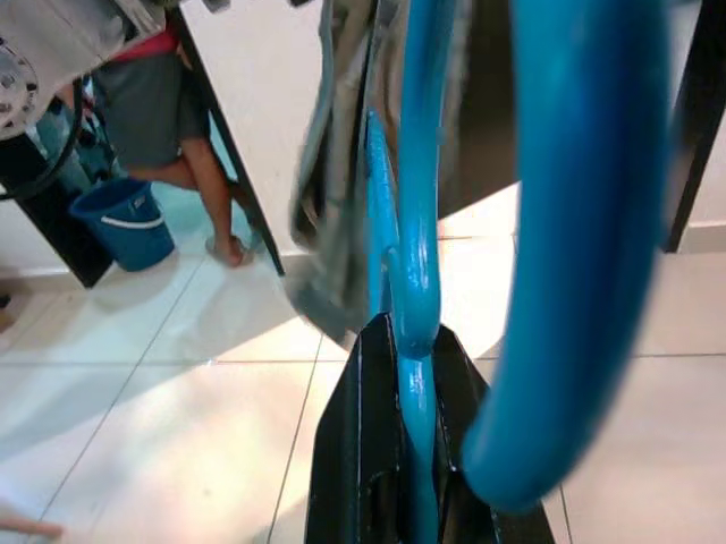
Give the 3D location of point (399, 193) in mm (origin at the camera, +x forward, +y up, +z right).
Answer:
(85, 13, 6)

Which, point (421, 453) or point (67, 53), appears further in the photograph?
point (67, 53)

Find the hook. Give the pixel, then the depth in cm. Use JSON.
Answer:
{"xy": [415, 227], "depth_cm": 8.0}

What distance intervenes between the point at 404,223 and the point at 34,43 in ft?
0.58

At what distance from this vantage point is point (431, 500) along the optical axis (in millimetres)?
68

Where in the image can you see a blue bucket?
[131,222]

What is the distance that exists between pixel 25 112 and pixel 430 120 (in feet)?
0.59

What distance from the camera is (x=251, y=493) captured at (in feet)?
2.88

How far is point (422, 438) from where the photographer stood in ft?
0.23

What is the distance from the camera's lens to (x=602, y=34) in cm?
5.3

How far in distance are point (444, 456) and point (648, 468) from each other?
971 millimetres

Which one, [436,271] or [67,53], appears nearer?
[436,271]

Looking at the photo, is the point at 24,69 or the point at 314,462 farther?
the point at 24,69

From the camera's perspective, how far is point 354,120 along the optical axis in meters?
0.16

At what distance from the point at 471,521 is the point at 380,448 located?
16 millimetres

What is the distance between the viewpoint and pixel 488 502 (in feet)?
0.21

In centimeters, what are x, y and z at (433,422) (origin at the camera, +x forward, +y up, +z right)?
(7.0, -2.4, 1.0)

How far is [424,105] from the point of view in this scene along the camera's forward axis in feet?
0.28

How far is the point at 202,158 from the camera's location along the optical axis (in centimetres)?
118.1
